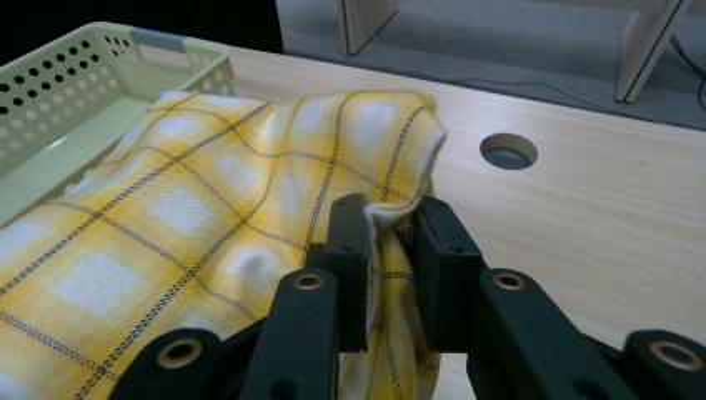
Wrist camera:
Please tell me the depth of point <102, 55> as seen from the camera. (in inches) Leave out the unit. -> 16.3
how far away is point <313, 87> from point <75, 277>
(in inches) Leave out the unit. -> 14.5
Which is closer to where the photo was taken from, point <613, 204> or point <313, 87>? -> point <613, 204>
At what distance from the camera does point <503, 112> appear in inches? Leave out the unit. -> 14.3
